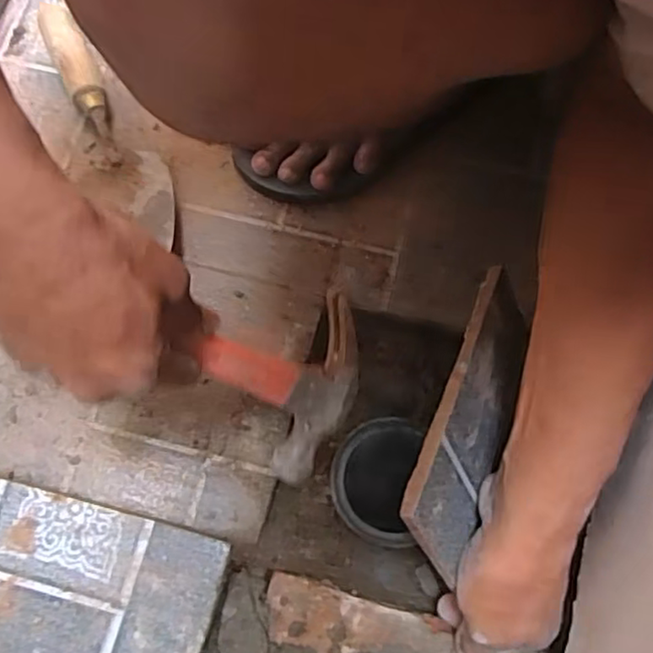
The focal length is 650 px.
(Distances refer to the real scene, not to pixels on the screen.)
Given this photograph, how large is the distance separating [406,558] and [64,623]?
240 millimetres

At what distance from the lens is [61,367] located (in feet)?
1.085

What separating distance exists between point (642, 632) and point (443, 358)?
26.8cm

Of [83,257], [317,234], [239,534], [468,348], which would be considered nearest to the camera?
[83,257]

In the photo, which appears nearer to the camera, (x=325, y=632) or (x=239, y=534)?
(x=325, y=632)

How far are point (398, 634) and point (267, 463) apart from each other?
15.6cm

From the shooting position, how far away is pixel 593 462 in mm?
329

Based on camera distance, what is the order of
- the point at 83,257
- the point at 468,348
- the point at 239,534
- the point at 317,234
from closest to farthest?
1. the point at 83,257
2. the point at 468,348
3. the point at 239,534
4. the point at 317,234

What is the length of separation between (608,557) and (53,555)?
33.3cm

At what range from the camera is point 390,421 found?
0.517 m

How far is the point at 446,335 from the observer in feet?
1.755

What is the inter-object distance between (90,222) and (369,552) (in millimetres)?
331

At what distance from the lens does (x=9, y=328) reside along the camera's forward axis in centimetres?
32.2

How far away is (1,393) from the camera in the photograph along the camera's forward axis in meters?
0.533

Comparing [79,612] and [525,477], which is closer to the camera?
[525,477]

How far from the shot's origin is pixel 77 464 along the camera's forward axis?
517mm

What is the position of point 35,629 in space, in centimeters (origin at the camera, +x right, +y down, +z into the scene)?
(-17.9, 18.7, 40.9)

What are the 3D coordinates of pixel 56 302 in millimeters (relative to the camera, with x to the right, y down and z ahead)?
(-124, -11, 304)

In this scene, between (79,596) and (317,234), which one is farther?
(317,234)

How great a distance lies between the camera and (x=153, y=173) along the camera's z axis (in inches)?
22.42

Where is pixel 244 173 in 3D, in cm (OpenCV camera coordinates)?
(-7.2, -13.5, 58.0)

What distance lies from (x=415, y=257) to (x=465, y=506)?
238 millimetres

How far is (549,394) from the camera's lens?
34.2 cm
